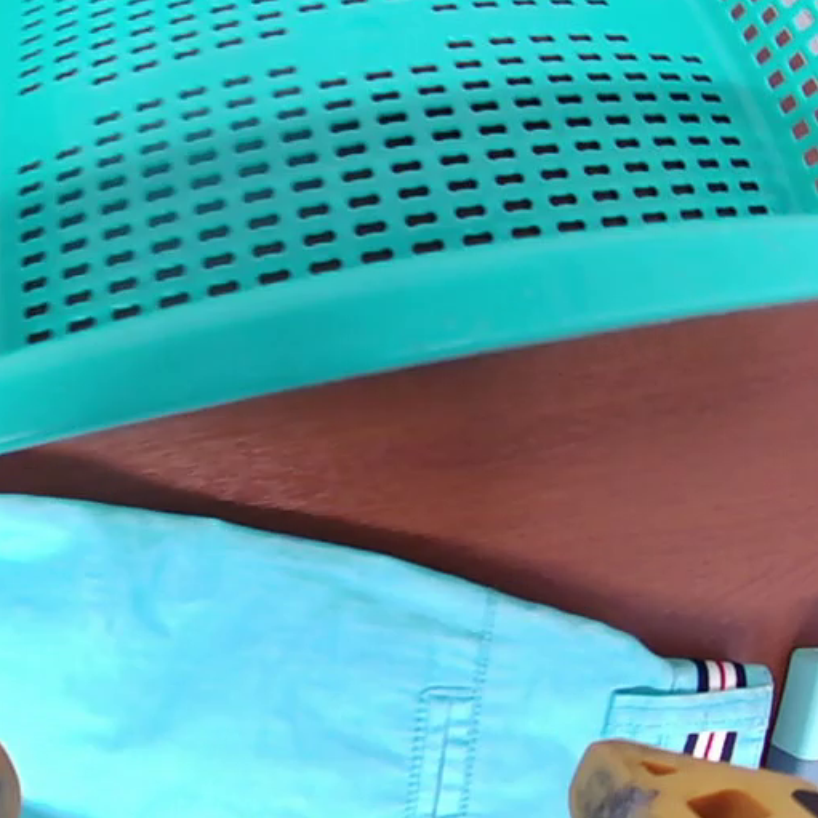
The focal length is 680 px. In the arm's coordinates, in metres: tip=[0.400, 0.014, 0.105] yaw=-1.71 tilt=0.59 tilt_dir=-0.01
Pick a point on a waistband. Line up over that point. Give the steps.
Waistband: pixel (697, 711)
Where the gripper would land: (353, 653)
Gap right in the image: about 0.101 m
Gap up in the image: about -0.022 m
Image right, in the arm's axes = (cos(yaw), sin(yaw)) = (cos(-1.71), sin(-1.71)) = (-0.139, -0.990)
Image up, in the arm's axes = (-sin(yaw), cos(yaw)) = (0.990, -0.139)
Move = gap right * image right + gap up * image up = 0.101 * (-0.139, -0.990) + (-0.022) * (0.990, -0.139) = (-0.036, -0.097) m
New position = tip + move = (0.400, 0.014) + (-0.036, -0.097) = (0.364, -0.083) m
Length of the move = sqrt((-0.036)^2 + (-0.097)^2) = 0.103 m
Lined up before the move (within 0.02 m)? 0.103 >= 0.02, so no
